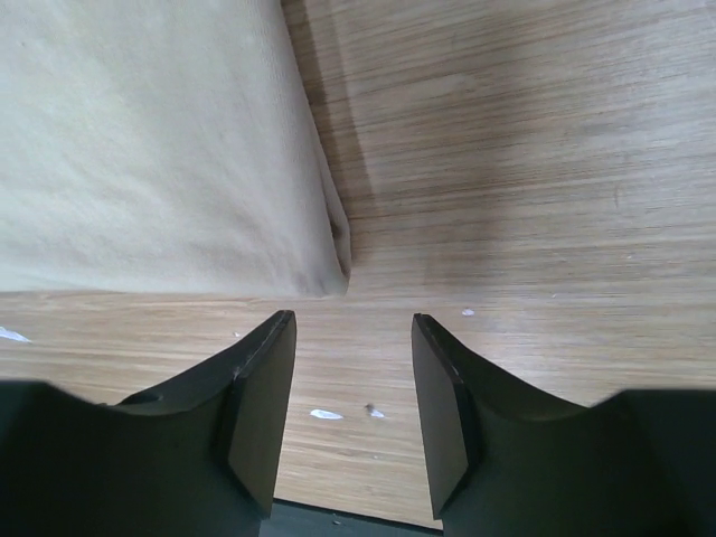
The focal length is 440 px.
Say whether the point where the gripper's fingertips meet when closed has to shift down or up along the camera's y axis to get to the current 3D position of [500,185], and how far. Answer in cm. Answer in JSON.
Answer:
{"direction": "up", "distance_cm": 4.3}

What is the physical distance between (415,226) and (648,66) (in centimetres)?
7.6

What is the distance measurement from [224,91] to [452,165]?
7.8 centimetres

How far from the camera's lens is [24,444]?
0.112 ft

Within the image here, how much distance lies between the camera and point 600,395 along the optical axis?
0.537 ft

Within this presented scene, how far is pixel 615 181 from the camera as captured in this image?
0.12 m

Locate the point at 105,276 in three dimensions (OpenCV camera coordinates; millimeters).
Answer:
(-128, 4, 219)

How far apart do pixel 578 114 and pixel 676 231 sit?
0.04 meters

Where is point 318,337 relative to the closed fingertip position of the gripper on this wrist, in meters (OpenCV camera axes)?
(-0.016, 0.013, 0.046)

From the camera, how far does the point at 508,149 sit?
0.413ft

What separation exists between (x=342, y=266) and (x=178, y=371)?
139 mm

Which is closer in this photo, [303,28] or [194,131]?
[303,28]

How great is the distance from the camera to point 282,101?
13.8 cm

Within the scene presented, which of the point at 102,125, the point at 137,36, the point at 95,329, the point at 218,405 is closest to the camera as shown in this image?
the point at 218,405

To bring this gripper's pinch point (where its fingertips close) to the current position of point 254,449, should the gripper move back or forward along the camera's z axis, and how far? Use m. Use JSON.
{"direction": "back", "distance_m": 0.057}

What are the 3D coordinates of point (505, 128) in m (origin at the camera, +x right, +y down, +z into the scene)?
(0.041, -0.039, 0.123)

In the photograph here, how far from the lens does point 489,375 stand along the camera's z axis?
90 mm

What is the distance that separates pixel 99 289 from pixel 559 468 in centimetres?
24.0

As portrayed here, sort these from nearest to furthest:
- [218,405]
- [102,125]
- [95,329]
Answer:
[218,405] → [102,125] → [95,329]

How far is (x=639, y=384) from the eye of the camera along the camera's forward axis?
155mm

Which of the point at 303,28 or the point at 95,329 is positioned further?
the point at 95,329

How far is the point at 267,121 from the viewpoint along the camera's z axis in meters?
0.14

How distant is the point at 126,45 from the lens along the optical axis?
0.15 m

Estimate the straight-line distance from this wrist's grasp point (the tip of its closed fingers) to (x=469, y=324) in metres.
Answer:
0.05

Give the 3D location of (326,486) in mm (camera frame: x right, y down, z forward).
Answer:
(-21, 134, 268)

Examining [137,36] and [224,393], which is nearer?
[224,393]

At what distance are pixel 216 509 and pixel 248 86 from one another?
11.9 centimetres
